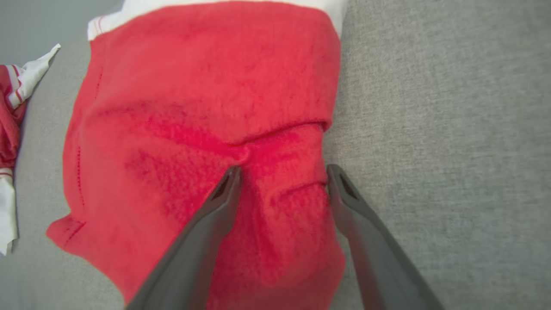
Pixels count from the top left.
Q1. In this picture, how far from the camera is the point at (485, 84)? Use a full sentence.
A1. The point at (485, 84) has a depth from the camera of 9.2 cm.

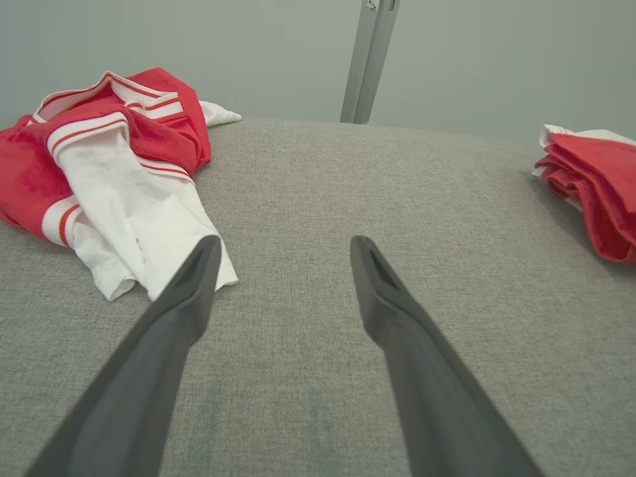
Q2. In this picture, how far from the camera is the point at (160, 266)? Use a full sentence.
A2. The point at (160, 266) has a depth from the camera of 17.2 cm.

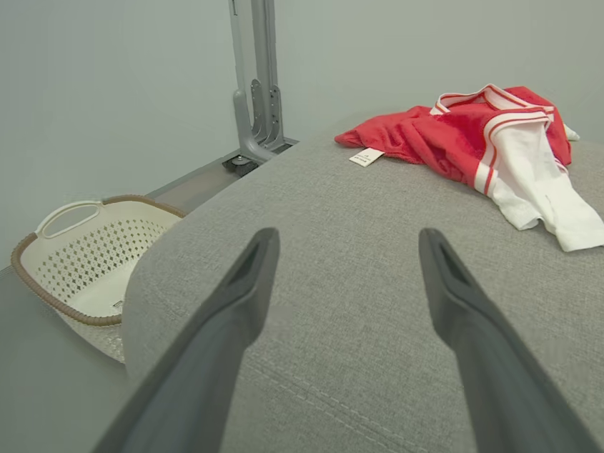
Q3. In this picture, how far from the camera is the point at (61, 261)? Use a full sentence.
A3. The point at (61, 261) has a depth from the camera of 69.7 cm.

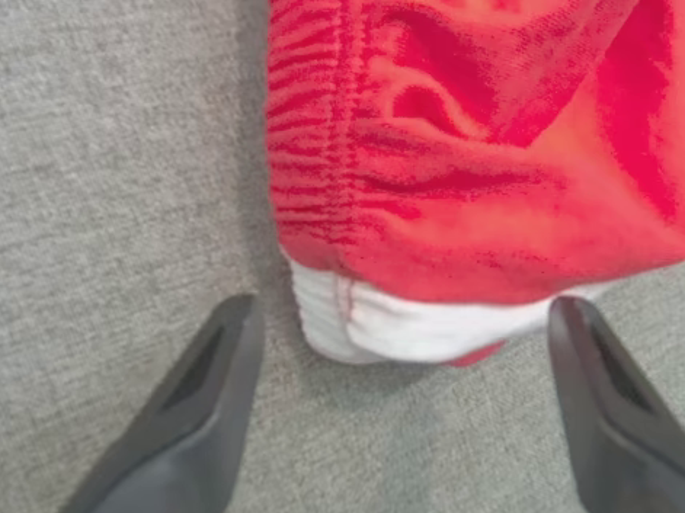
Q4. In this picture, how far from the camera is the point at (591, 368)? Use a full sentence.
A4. The point at (591, 368) has a depth from the camera of 8.6 cm.

